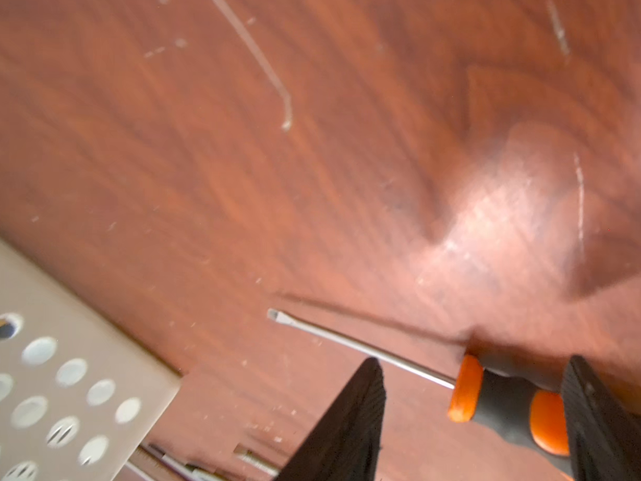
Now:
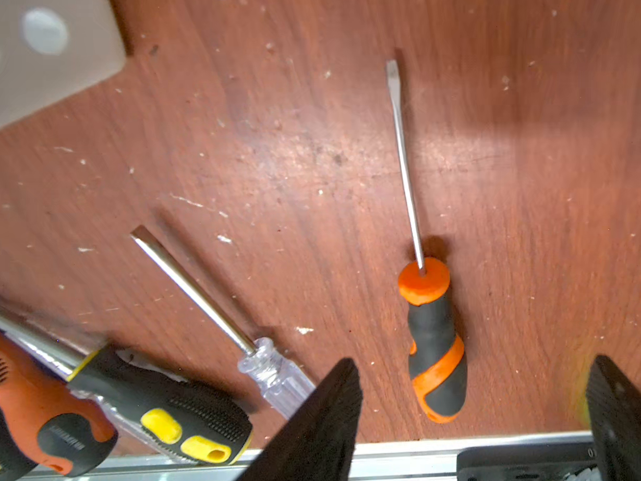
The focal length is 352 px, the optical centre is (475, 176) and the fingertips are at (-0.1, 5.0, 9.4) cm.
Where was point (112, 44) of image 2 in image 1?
[167, 381]
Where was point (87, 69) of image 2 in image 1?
[157, 406]
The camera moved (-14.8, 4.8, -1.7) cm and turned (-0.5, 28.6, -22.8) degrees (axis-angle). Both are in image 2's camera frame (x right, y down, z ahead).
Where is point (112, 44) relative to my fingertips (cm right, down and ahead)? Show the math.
Same point in image 1: (167, 381)
Lens distortion: small
With the camera's turn undone = (167, 381) rotated by (0.5, -28.6, 22.8) degrees = (-687, 269)
Shift in x = -687 − 112 = -799 px
Pixels from centre = -687 − 475 = -1162 px
Depth = (focal length × move right − pixels from centre × move ahead) / shift = (352 × (-14.8) − (-1162) × (-1.7)) / (-799) = (-5209.6 − 1975.4) / (-799) = -7185 / (-799) = 9.0 cm
Right of the camera ≈ -9.3 cm
Down from the camera ≈ -3.2 cm
Offset = (right, down, depth) − fingertips = (-9.3, -3.2, 9.0) − (-0.1, 5.0, 9.4) = (-9.2, -8.2, -0.4) cm
Is that point where the fingertips would close? no
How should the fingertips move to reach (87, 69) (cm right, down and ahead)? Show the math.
Same point in image 1: (157, 406)
Lens distortion: small
With the camera's turn undone = (157, 406) rotated by (0.5, -28.6, 22.8) degrees = (-788, 322)
Shift in x = -788 − 87 = -875 px
Pixels from centre = -788 − 475 = -1263 px
Depth = (focal length × move right − pixels from centre × move ahead) / shift = (352 × (-14.8) − (-1263) × (-1.7)) / (-875) = (-5209.6 − 2147.1) / (-875) = -7356.7 / (-875) = 8.4 cm
Right of the camera ≈ -9.3 cm
Down from the camera ≈ -2.4 cm
Offset = (right, down, depth) − fingertips = (-9.3, -2.4, 8.4) − (-0.1, 5.0, 9.4) = (-9.2, -7.4, -1.0) cm
Is that point where the fingertips would close? no
